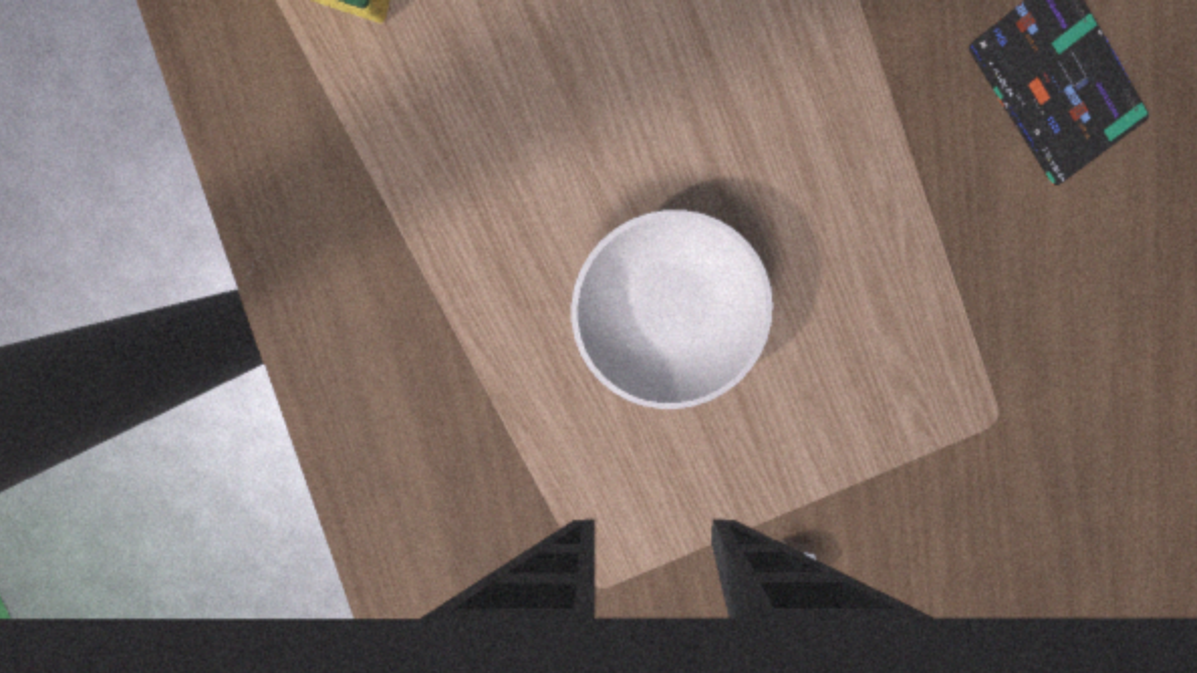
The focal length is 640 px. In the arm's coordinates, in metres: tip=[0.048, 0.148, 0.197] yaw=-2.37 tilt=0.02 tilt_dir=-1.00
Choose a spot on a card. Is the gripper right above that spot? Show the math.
Card: at (1058, 83)
Going straight down, the gripper lands at: (615, 302)
Error right in the image ≈ 0.218 m
Error up in the image ≈ 0.106 m
Image right, in the arm's axes = (cos(yaw), sin(yaw)) = (cos(-2.37), sin(-2.37)) = (-0.717, -0.697)
Image up, in the arm's axes = (-sin(yaw), cos(yaw)) = (0.697, -0.717)
Move = error right × image right + error up × image up = 0.218 × (-0.717, -0.697) + 0.106 × (0.697, -0.717) = (-0.082, -0.228) m
New position = tip + move = (0.048, 0.148) + (-0.082, -0.228) = (-0.034, -0.080) m
Distance to move = √((-0.082)² + (-0.228)²) = 0.242 m
Lined up (within 0.02 m)? 0.242 ≥ 0.02, so no
